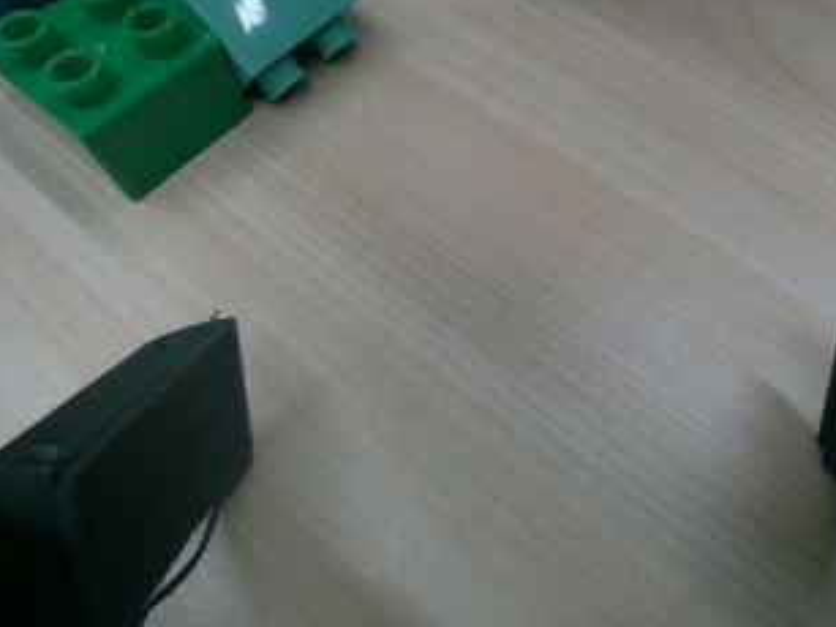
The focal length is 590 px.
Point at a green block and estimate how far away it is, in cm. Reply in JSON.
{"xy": [115, 61], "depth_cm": 10.9}
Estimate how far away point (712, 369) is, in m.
0.103
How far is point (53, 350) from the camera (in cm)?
10.5
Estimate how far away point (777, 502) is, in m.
0.093
